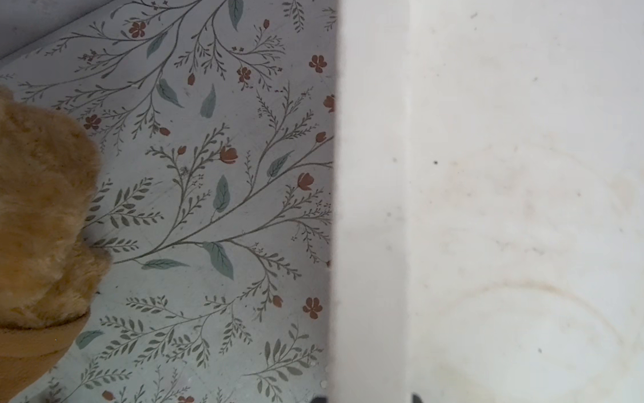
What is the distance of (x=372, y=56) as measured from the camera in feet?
0.264

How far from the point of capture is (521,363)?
100 mm

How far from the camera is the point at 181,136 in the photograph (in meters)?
0.369

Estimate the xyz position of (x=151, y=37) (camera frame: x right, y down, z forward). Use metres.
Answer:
(-0.154, -0.143, 0.387)

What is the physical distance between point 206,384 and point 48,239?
0.503ft

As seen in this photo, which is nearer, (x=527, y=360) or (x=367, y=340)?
(x=367, y=340)

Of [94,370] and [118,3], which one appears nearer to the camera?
[94,370]

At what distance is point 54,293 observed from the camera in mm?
302

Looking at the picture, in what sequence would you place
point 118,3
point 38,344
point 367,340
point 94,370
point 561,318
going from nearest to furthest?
point 367,340, point 561,318, point 38,344, point 94,370, point 118,3

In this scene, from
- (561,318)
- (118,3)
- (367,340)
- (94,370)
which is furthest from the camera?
(118,3)

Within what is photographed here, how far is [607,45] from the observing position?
0.106 metres

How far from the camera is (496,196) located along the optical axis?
0.346 ft

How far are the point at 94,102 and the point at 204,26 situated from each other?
0.118 metres

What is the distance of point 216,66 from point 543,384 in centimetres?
35.6

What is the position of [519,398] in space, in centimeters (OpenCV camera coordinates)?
(5.5, 5.1, 9.9)

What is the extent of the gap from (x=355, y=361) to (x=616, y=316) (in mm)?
80

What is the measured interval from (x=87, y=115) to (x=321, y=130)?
210 mm

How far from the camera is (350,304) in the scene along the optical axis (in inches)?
3.01

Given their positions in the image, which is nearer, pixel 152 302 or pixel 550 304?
pixel 550 304

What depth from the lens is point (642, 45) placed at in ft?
0.343

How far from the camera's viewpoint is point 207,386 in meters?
0.335

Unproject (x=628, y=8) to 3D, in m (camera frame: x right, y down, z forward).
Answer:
(0.097, -0.057, 0.106)

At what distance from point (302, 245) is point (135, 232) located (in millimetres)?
142
